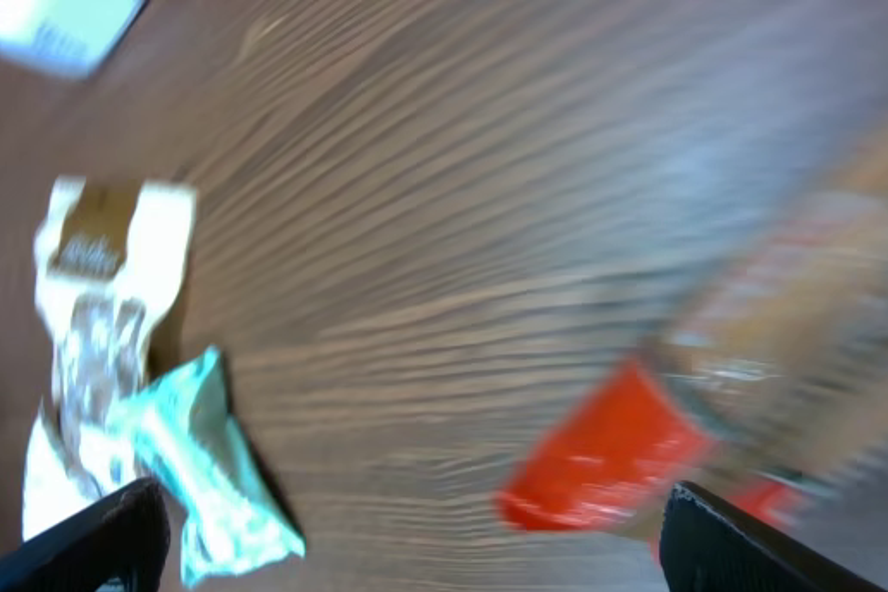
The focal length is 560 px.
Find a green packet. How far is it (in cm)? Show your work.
Pixel: (172, 419)
Endpoints: (158, 379), (244, 572)
Size in pixels = √((244 - 158)² + (572 - 379)²) = 211 px
Real size ≈ 12.5 cm
Distance from the camera = focal length × real size / size in pixels = 560 × 12.5 / 211 = 33.2 cm
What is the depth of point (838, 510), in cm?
18.2
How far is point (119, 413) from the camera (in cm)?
35.8
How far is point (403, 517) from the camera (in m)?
0.279
